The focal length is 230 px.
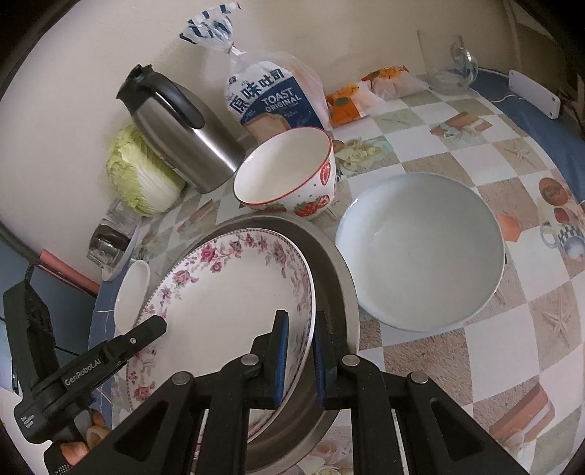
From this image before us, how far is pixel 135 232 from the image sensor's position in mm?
486

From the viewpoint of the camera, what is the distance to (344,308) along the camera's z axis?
12.4cm

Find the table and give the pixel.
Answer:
(494, 347)

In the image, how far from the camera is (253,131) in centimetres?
31.2

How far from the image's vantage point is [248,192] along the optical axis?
0.772ft

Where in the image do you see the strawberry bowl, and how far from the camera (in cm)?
[289, 175], 26.1 cm

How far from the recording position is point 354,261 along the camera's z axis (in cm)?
15.2

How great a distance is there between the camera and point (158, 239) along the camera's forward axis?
16.30 inches

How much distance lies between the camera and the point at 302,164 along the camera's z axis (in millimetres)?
248

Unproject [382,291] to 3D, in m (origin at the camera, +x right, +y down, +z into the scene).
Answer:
(0.061, 0.024, 0.150)

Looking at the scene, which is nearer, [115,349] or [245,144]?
[115,349]

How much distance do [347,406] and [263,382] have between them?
3.1 cm

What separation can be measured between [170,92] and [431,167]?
34.2cm

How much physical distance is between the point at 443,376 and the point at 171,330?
24.0 centimetres

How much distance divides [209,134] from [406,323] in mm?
387

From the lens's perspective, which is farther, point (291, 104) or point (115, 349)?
point (291, 104)

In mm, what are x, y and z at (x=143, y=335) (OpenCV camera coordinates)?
(-128, 65, 147)

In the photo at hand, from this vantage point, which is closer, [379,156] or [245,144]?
[379,156]

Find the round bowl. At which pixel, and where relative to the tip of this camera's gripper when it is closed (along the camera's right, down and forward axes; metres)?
[421,252], offset (0.092, -0.040, 0.020)

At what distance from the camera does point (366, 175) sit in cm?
23.7
